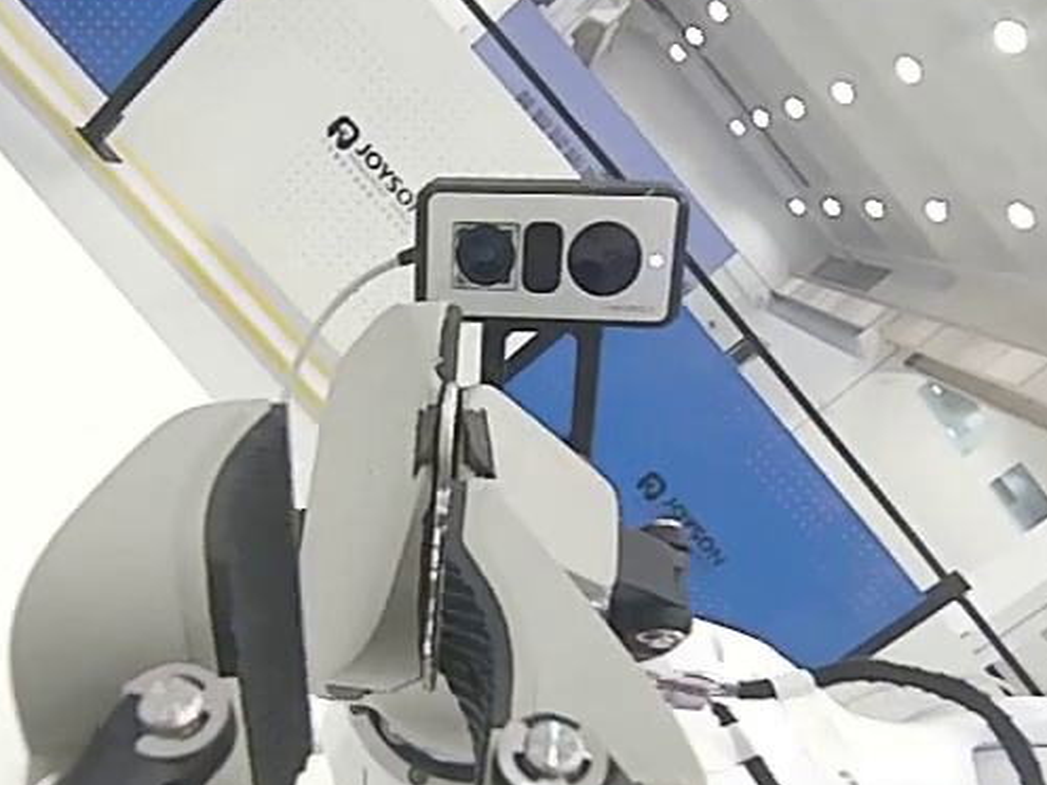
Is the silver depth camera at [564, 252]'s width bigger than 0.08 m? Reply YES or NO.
NO
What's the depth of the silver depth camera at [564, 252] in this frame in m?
Roughly 0.247 m
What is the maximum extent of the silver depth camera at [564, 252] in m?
Roughly 0.065 m
